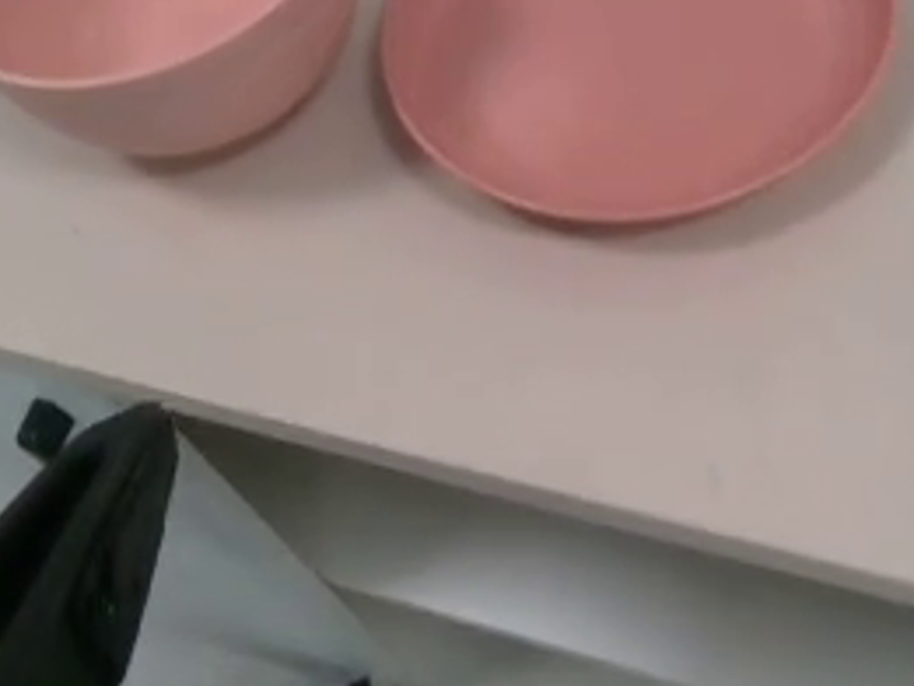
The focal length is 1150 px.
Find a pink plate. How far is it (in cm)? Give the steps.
Position in the image: (646, 1)
Edges: (386, 31), (894, 31)
Size in the image = 894 - 386 = 508 px
Actual size ≈ 16.7 cm
Distance = focal length · actual size / size in the image = 1150 · 16.7 / 508 = 37.8 cm
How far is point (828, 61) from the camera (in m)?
0.366
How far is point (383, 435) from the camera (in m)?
0.343
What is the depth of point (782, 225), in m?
0.349
